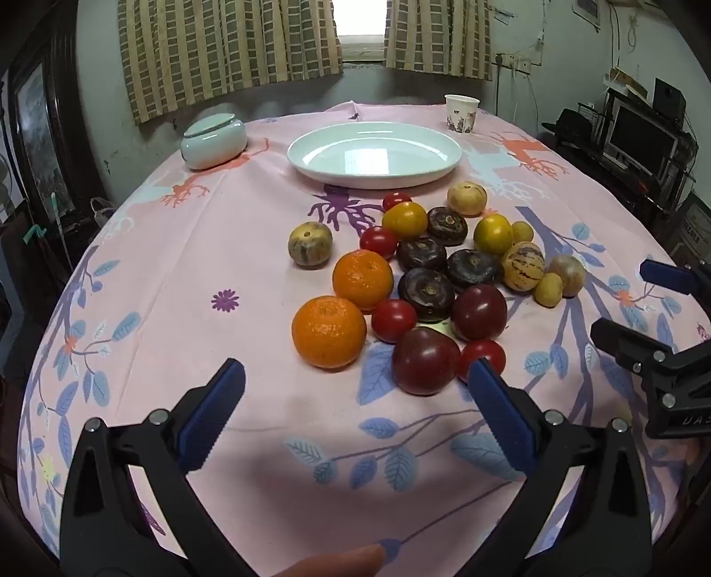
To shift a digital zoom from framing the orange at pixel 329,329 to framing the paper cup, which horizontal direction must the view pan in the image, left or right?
right
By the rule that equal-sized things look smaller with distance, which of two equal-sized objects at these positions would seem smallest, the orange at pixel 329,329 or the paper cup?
the paper cup
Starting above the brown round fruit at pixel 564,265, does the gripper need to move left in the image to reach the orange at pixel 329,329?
yes
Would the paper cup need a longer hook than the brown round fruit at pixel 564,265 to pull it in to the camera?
yes
